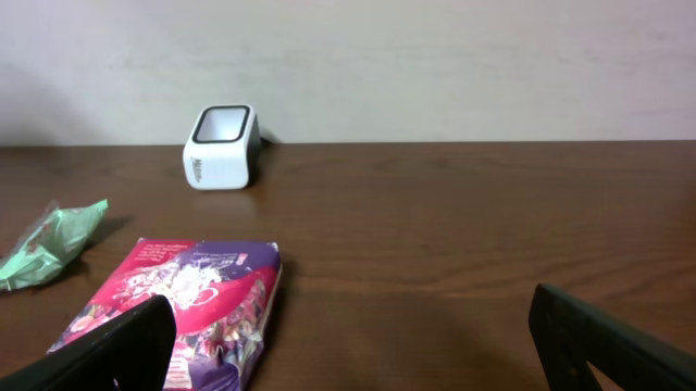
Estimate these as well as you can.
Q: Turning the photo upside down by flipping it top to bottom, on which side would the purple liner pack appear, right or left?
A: Left
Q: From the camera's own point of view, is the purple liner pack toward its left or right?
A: Left
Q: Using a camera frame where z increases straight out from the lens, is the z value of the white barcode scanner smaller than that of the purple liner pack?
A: No
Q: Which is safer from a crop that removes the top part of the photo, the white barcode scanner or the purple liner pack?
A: The purple liner pack
